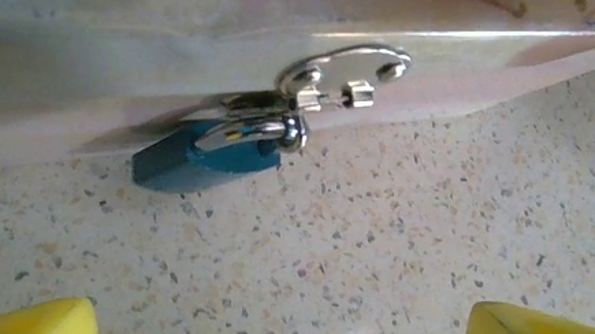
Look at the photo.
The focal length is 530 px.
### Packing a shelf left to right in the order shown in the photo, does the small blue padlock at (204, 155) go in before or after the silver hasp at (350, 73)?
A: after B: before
B: before

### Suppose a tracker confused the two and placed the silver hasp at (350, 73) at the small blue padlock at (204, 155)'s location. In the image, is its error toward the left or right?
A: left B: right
A: left

